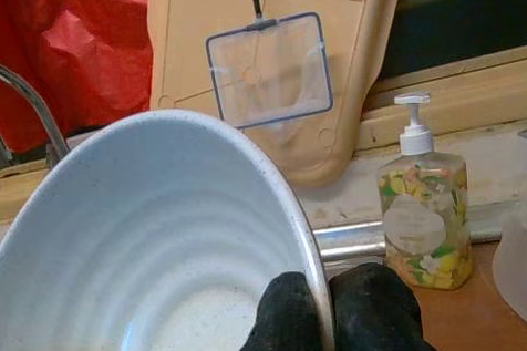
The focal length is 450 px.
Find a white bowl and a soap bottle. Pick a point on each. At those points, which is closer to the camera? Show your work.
White bowl: pixel (128, 276), depth ≈ 18.5 cm
Soap bottle: pixel (424, 183), depth ≈ 40.0 cm
Depths: 18.5 < 40.0
Closer: white bowl
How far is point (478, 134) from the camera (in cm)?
49.9
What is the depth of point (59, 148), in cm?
57.8
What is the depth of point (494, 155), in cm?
49.8
